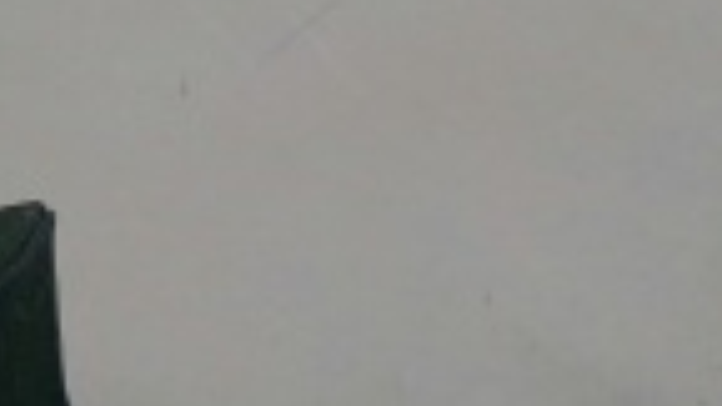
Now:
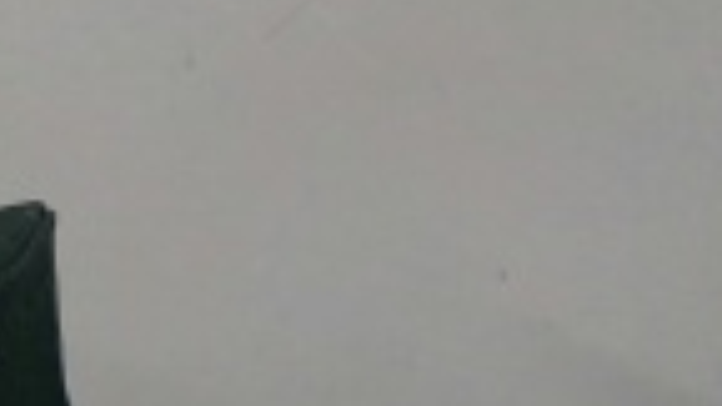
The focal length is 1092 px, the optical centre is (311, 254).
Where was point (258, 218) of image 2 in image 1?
[250, 237]
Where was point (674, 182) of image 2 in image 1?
[662, 203]
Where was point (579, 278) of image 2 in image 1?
[568, 296]
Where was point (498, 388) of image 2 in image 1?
[489, 404]
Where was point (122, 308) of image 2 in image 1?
[115, 325]
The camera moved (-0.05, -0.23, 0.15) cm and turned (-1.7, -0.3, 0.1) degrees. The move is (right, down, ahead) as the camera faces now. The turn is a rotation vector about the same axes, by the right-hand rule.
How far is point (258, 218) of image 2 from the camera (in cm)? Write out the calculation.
In image 1: (250, 237)
Lens distortion: small
Corrected for the turn = (250, 237) rotated by (1.7, 0.3, -0.1) degrees = (256, 205)
Disparity in y = 205 - 218 = -13 px
Pixels from centre = 205 - 254 = -49 px
Depth = (focal length · move down - pixels from centre · move ahead) / disparity = (1092 · (-0.23) - (-49) · 0.15) / (-13) = (-251.16 - (-7.35)) / (-13) = -243.81 / (-13) = 18.8 cm
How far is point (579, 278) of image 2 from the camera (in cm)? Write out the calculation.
In image 1: (568, 296)
Lens distortion: small
Corrected for the turn = (568, 296) rotated by (1.7, 0.3, -0.1) degrees = (574, 263)
Disparity in y = 263 - 278 = -15 px
Pixels from centre = 263 - 254 = 9 px
Depth = (focal length · move down - pixels from centre · move ahead) / disparity = (1092 · (-0.23) - 9 · 0.15) / (-15) = (-251.16 - 1.35) / (-15) = -252.51 / (-15) = 16.8 cm
